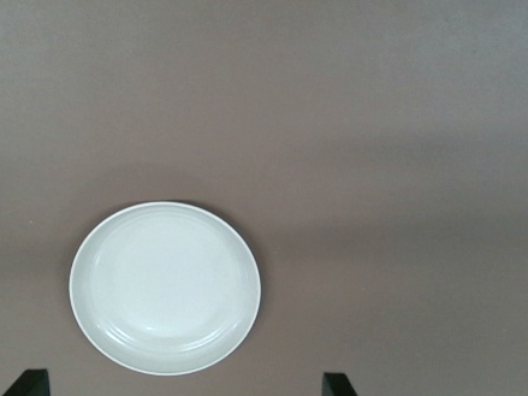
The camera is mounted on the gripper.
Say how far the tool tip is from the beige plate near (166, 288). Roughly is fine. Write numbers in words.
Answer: Thirty-four centimetres.
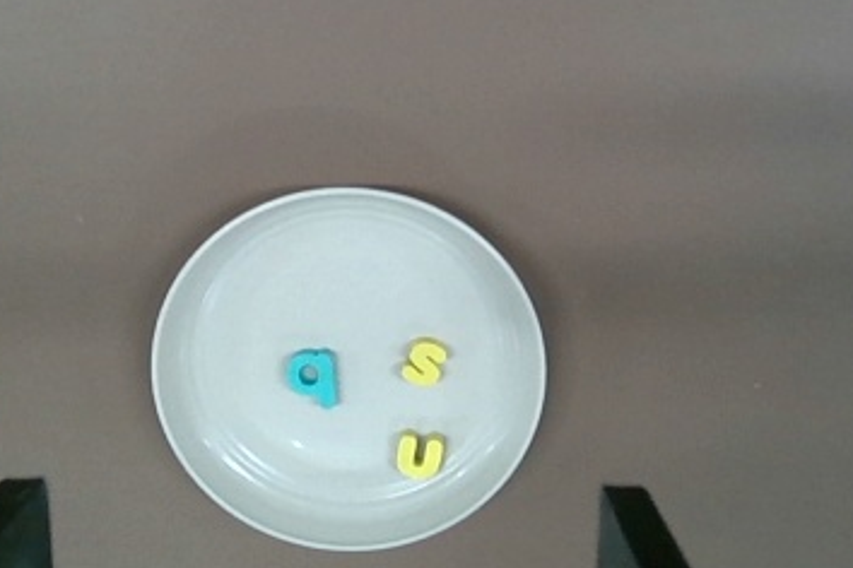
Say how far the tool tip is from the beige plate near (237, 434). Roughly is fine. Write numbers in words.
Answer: Thirty-five centimetres.
